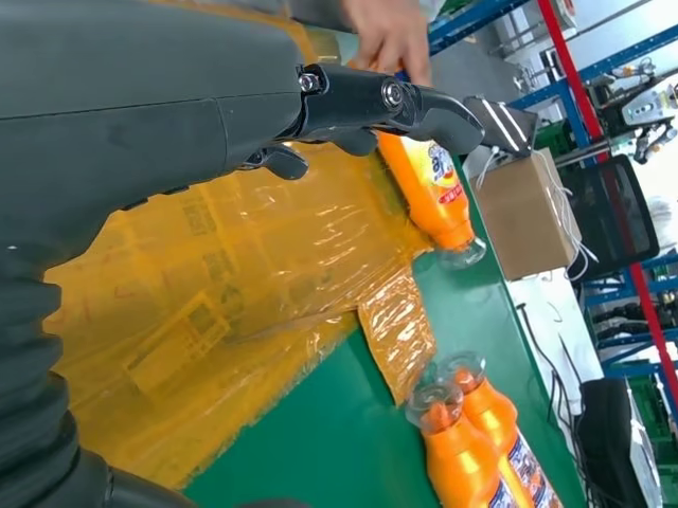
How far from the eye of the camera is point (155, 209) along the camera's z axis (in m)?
0.30

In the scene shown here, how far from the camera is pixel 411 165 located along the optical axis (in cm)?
50.6

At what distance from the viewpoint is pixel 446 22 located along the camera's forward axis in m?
1.92

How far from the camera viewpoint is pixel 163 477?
0.26 metres

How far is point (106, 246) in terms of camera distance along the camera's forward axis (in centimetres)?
27.0
